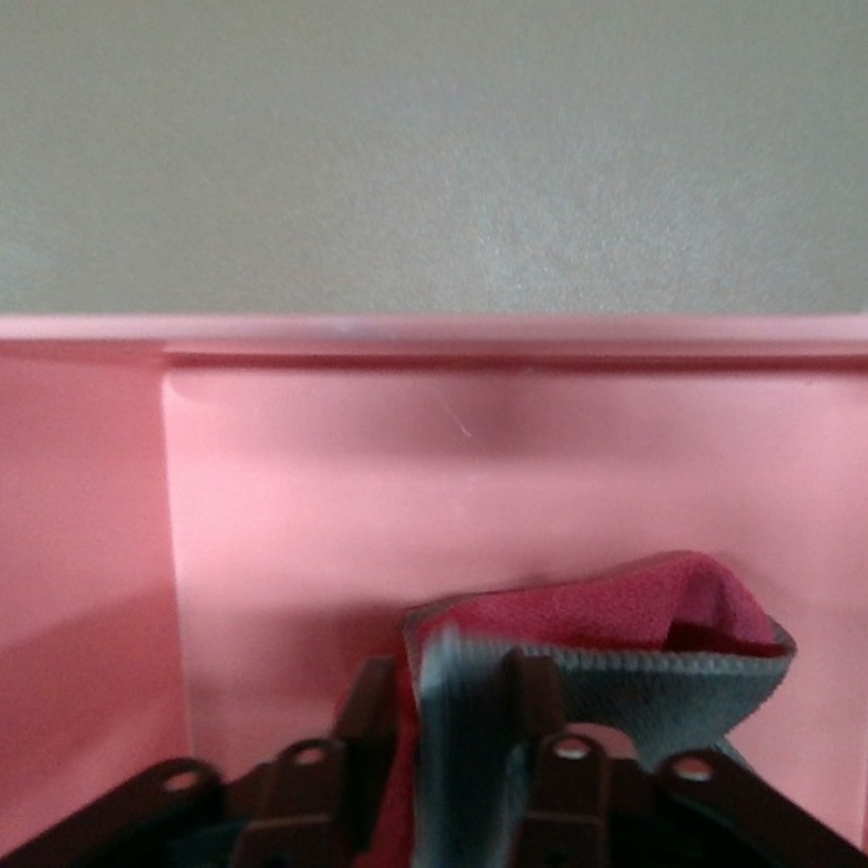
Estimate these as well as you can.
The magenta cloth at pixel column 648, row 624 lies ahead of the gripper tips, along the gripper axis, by 21 mm.
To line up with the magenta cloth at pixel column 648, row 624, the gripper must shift right.
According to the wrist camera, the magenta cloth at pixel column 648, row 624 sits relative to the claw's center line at 8 mm up.
